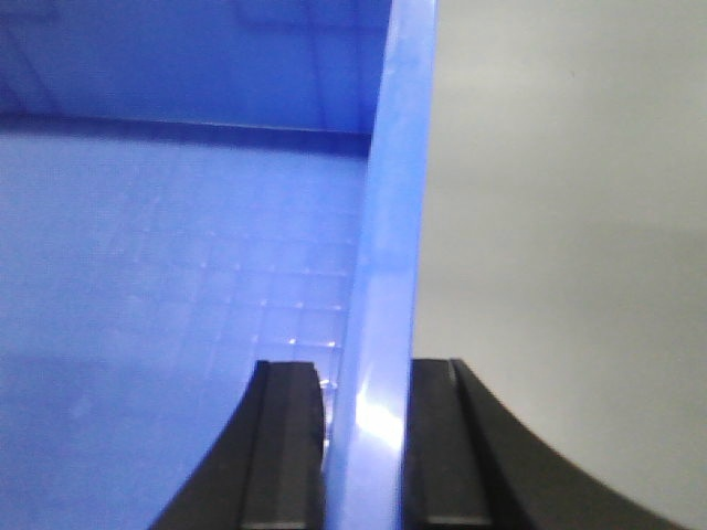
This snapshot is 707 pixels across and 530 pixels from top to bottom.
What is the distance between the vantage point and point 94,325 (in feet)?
0.979

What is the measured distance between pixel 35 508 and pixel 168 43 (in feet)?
0.836

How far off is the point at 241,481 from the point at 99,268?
268 millimetres

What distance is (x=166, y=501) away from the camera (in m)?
0.257

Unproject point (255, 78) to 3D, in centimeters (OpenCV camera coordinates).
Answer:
(-5.8, -10.1, 33.1)

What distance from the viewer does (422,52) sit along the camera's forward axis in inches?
7.49

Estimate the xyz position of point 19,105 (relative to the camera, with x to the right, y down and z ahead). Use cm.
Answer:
(-23.1, -9.9, 38.5)

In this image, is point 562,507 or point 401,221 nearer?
point 562,507

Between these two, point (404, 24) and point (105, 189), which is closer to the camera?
point (404, 24)

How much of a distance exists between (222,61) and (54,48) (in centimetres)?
10.2

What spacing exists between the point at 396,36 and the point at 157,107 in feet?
0.754

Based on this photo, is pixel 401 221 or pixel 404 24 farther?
pixel 404 24

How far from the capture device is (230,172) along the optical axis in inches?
13.51

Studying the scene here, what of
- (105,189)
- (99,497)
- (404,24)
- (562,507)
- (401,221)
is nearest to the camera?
(562,507)

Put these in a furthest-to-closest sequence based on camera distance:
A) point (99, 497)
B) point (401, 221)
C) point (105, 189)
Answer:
point (105, 189) → point (99, 497) → point (401, 221)

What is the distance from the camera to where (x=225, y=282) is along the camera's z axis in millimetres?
313

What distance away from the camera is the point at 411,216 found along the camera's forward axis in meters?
0.148

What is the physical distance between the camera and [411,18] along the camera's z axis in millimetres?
201

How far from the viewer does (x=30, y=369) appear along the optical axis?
11.52 inches

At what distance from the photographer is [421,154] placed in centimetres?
15.9

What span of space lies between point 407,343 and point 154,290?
0.213 meters

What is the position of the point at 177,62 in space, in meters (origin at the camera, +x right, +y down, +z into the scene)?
(-0.107, -0.113, 0.338)
